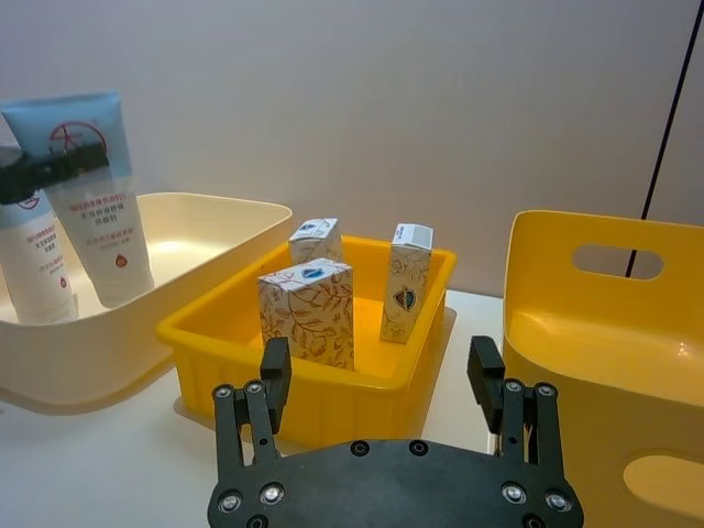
Q1. How far is the pale-blue squeeze tube at (94, 197) from where the picture was taken (cm)?
A1. Maybe 33.5 cm.

Q2. depth of the spot at pixel (4, 400)
Answer in cm.
A2. Estimated at 32.9 cm.

Q3. How far back is the spot at pixel (571, 296) relative to the spot at pixel (59, 180), as seen by the camera (cm)?
A3. Approximately 14.8 cm.

Q4. depth from camera for the spot at pixel (193, 447)
Answer in cm.
A4. 29.5 cm.

Q5. Is the spot at pixel (155, 109) nearer to the point the photo was taken from than the spot at pixel (361, 286)? Return a boolean.
A5. false

Q6. What distance is the spot at pixel (45, 460) from the camera at (cm)?
A6. About 28.1 cm.

